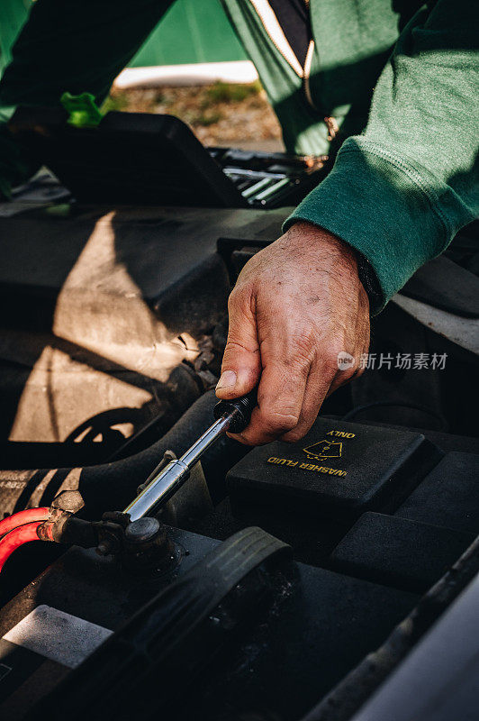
How much is the distance from the ribbed cuff at 379,213 to the surface at 411,228? No need to be exact. Write numbers in words.
=> three centimetres
Tell me the distance from the camera to the ribbed cuff at 379,213. No need to be exact. Write numbers in words.
=> sixty centimetres
Checking: how far is the surface at 308,251 from my camera right now? No need to be exact. Write numbers in words.
=> fifty-nine centimetres
Please identify which of the surface at 411,228 and the surface at 122,588 is nearest the camera.
=> the surface at 122,588
Length of the straight line joining the surface at 376,283 and the surface at 308,251? No need to be exact. Write numbers in words.
=> six centimetres
please estimate depth for the surface at 376,283
No need to be exact. Write numbers in words.
=> sixty centimetres
